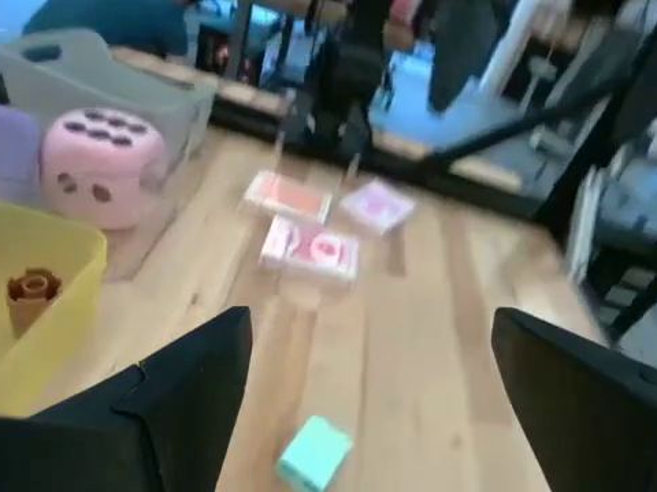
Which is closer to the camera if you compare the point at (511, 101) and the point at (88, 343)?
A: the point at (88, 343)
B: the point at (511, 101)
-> A: the point at (88, 343)
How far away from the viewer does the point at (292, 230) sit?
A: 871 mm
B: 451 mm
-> B: 451 mm
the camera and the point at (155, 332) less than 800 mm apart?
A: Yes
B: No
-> A: Yes
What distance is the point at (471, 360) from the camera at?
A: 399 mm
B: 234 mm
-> A: 399 mm
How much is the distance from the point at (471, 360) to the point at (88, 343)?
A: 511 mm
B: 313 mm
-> B: 313 mm
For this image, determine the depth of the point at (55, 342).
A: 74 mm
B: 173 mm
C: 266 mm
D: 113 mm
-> C: 266 mm
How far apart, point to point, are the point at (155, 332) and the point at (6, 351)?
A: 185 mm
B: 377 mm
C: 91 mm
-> C: 91 mm
